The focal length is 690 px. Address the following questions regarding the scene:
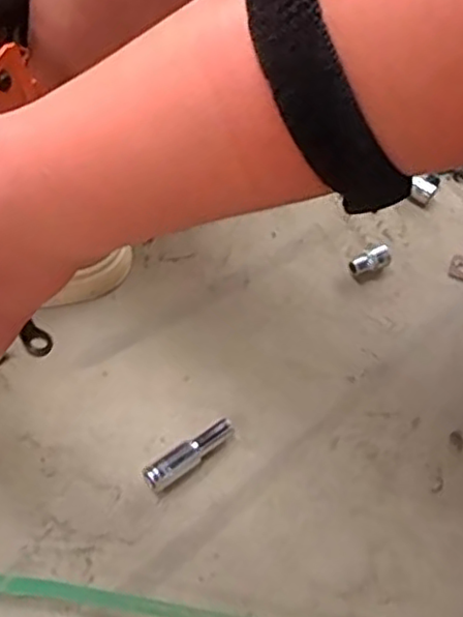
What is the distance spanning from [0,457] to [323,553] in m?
0.26

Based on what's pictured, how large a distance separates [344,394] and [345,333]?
0.06m

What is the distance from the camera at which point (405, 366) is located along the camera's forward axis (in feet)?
2.04

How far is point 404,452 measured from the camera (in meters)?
0.57

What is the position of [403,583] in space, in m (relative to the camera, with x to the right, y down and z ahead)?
(0.124, 0.197, 0.511)

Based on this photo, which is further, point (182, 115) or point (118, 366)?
point (118, 366)

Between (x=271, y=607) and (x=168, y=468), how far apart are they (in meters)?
0.12

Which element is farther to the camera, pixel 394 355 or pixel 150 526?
pixel 394 355

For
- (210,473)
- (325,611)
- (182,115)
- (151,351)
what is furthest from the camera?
(151,351)

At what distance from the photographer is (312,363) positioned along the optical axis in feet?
2.02

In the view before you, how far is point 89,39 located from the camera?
42.3 cm

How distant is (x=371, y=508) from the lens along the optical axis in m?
0.54

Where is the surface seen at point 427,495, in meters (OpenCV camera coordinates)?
(0.152, 0.145, 0.551)

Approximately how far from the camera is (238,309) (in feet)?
2.12

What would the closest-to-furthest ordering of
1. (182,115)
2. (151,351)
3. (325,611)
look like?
(182,115) < (325,611) < (151,351)

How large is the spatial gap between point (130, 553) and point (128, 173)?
37.3 centimetres

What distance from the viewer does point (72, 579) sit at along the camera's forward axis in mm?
495

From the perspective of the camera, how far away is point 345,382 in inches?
23.90

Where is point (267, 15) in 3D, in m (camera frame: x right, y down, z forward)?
(0.009, -0.077, 0.180)

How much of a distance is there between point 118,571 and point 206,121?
396 mm

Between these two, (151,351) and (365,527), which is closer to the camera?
(365,527)

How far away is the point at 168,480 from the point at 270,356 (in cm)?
15.1

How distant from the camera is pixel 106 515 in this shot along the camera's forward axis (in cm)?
52.3
